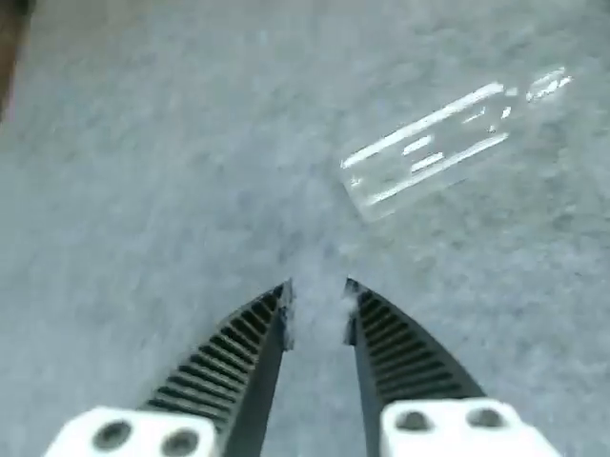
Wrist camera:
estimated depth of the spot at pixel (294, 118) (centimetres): 26.6
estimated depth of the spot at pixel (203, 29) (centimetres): 31.0
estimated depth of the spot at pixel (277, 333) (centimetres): 12.0
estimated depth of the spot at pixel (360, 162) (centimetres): 24.3
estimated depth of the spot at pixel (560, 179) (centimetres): 20.1
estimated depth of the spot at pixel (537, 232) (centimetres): 20.1
